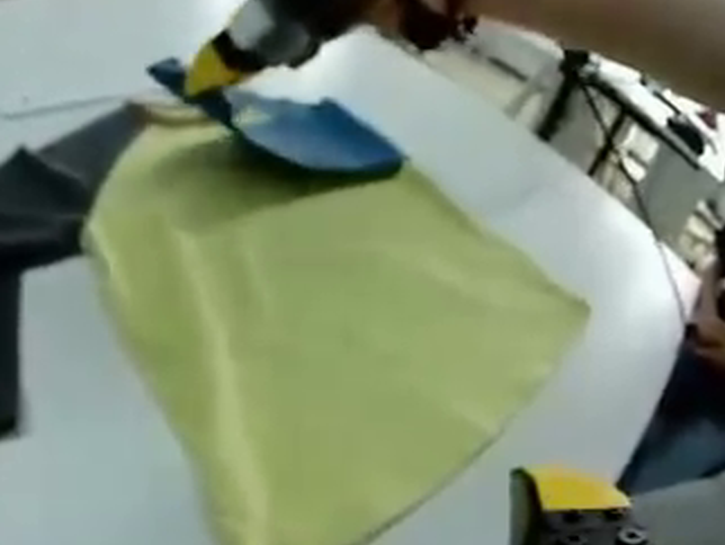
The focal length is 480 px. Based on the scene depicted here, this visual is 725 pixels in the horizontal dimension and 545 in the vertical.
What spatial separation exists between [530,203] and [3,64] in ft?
2.199

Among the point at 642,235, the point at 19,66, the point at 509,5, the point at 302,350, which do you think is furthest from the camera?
the point at 642,235

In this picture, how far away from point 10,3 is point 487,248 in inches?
36.23

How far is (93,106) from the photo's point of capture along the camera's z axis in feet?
1.340

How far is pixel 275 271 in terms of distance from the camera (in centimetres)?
31.4

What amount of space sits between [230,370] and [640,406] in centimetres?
33.7

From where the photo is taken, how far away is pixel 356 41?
2.787 ft

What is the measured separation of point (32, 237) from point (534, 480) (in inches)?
12.08

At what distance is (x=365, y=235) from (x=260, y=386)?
0.552 ft

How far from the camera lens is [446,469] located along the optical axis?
0.251m

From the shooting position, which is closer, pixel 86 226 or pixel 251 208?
pixel 86 226

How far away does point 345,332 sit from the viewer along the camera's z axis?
29.8 centimetres

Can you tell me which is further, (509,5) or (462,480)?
(462,480)

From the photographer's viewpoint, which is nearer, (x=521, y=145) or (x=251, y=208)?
(x=251, y=208)

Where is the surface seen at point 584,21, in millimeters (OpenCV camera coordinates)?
(129, -130, 213)

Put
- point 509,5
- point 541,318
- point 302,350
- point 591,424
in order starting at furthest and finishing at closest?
point 541,318 > point 591,424 > point 302,350 > point 509,5

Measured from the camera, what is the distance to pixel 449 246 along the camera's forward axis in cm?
40.9

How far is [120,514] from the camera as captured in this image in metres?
0.172

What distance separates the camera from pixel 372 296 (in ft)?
1.085

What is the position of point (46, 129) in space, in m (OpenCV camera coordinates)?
(-0.284, -0.137, 0.357)

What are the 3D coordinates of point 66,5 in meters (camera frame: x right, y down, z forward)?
(-0.504, -0.500, 0.648)

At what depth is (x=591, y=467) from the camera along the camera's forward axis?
0.286 m

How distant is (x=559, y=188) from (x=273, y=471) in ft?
1.811
